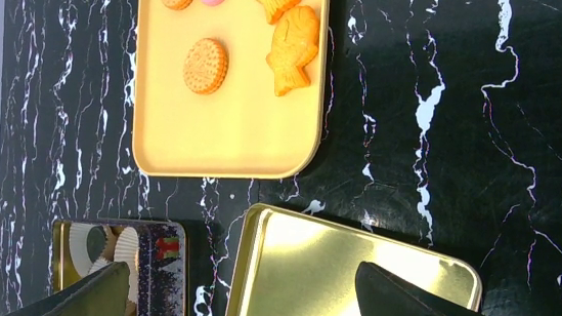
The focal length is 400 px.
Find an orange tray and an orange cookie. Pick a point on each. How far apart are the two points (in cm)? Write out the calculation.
Orange tray: at (235, 131), depth ≈ 34.5 cm
Orange cookie: at (206, 64), depth ≈ 35.2 cm
Gap in the image plane ≈ 6.7 cm
Depth gap = 35.2 - 34.5 = 0.7 cm
Total distance = sqrt(gap in the image plane^2 + depth gap^2) = sqrt(6.7^2 + 0.7^2) = 6.7 cm
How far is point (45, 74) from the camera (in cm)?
58.4
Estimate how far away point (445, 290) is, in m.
0.24
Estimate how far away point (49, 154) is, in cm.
57.7
